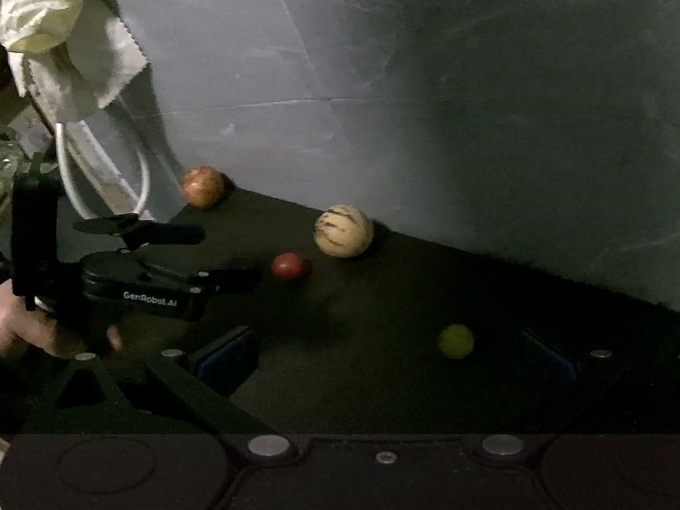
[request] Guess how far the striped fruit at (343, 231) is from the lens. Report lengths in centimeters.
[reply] The z-distance from the camera to the striped fruit at (343, 231) is 36 centimeters.
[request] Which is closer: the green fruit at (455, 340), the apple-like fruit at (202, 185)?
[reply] When the green fruit at (455, 340) and the apple-like fruit at (202, 185) are compared by distance to the camera, the closer is the green fruit.
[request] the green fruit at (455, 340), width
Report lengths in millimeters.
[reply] For the green fruit at (455, 340), the width is 27 millimeters.
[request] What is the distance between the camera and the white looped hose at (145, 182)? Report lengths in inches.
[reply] Relative to the camera, the white looped hose at (145, 182) sits at a depth of 27 inches.
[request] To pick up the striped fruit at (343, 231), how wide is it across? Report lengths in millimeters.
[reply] The real width of the striped fruit at (343, 231) is roughly 56 millimeters.
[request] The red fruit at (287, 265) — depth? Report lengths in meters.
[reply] The red fruit at (287, 265) appears at a camera distance of 0.38 meters.
